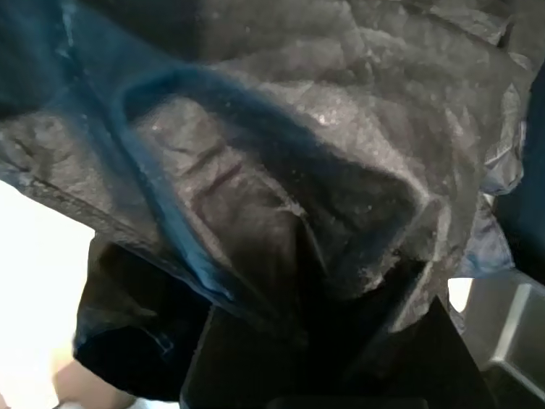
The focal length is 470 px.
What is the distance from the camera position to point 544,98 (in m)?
0.488

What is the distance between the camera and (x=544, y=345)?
0.718 meters

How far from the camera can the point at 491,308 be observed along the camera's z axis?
70.0cm

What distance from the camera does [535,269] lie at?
1.822ft

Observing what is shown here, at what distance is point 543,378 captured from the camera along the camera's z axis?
736 mm
